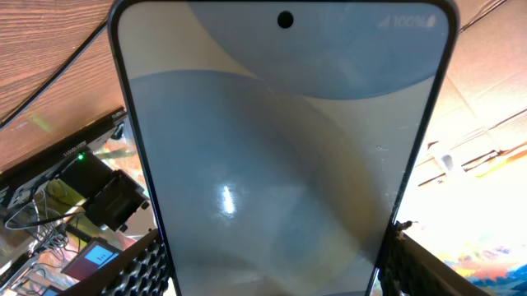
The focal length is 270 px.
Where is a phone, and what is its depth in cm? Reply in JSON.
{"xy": [281, 90], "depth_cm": 6.6}
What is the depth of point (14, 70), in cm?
22.2
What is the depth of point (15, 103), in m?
0.257
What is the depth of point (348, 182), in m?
0.077
